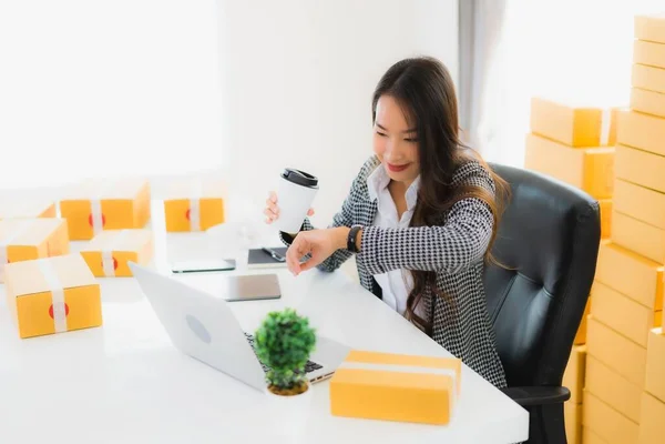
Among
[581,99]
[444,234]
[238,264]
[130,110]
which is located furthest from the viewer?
[130,110]

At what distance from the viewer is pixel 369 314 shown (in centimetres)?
172

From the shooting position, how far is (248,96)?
321 cm

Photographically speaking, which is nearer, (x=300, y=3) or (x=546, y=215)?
(x=546, y=215)

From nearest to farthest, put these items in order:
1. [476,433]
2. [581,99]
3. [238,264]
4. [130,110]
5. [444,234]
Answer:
[476,433], [444,234], [238,264], [581,99], [130,110]

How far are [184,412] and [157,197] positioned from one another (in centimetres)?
184

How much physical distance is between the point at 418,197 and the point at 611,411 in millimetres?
1031

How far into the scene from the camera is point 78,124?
313 centimetres

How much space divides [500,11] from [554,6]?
180 mm

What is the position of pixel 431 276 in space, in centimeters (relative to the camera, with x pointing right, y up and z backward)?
(20, -11, -172)

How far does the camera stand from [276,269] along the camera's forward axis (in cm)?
206

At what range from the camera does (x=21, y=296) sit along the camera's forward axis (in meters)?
1.65

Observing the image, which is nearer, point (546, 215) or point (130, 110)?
point (546, 215)

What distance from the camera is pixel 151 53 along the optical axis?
10.3ft

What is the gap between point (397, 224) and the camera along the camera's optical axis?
1853 millimetres

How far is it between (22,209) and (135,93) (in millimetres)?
912

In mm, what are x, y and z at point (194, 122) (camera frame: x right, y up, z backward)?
(-512, 368, -3223)

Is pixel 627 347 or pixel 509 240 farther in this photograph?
pixel 627 347

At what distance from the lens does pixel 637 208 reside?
2238 mm

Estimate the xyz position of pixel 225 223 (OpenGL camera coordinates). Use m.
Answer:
(-0.29, 0.00, -2.39)

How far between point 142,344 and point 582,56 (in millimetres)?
1780

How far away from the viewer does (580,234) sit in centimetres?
158

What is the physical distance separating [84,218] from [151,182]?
0.81 m
